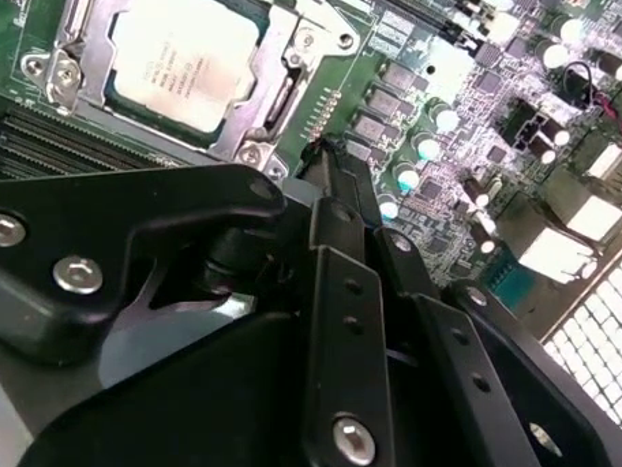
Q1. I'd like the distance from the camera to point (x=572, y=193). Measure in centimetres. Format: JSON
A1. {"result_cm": 20.0}

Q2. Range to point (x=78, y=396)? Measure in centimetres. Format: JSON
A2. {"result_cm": 7.0}

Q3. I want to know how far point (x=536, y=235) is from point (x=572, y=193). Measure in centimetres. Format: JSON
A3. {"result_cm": 2.1}

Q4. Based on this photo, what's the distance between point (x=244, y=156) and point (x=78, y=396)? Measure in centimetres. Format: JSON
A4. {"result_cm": 14.1}

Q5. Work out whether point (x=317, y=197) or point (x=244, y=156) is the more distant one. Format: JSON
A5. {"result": "point (x=244, y=156)"}

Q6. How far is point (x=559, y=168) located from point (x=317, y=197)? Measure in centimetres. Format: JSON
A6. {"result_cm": 12.5}

